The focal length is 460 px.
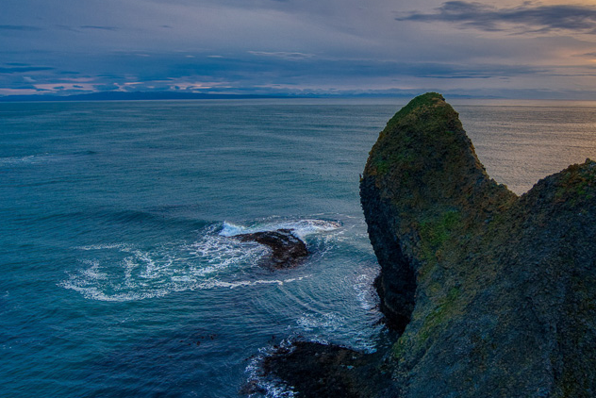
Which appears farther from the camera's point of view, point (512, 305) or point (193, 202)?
point (193, 202)

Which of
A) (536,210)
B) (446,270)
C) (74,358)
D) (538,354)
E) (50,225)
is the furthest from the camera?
(50,225)

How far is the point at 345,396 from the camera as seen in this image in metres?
20.4

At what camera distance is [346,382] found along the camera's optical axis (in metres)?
21.2

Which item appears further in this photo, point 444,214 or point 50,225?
point 50,225

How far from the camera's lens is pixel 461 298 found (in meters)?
18.2

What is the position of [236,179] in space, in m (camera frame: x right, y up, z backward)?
(-7.97, 2.52, -68.78)

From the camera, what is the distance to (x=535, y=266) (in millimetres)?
15180

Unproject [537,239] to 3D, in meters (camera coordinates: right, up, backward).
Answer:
(8.99, -1.50, -15.74)

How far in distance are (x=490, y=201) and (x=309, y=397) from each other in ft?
41.4

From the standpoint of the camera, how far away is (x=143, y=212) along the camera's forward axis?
173ft

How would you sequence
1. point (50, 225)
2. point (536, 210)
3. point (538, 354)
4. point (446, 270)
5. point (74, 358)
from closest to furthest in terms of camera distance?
point (538, 354) → point (536, 210) → point (446, 270) → point (74, 358) → point (50, 225)

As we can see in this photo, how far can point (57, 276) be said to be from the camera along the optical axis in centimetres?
3689

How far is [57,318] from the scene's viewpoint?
31.0 metres

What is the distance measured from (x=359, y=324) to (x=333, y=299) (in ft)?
13.1

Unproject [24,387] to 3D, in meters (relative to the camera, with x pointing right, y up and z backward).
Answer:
(-12.57, -9.05, -24.43)

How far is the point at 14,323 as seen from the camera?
3073 cm

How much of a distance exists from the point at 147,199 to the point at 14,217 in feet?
40.5

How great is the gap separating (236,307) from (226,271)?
244 inches

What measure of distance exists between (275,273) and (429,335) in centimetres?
1823

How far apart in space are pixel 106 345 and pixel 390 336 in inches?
618

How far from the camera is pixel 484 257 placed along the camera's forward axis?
60.9ft
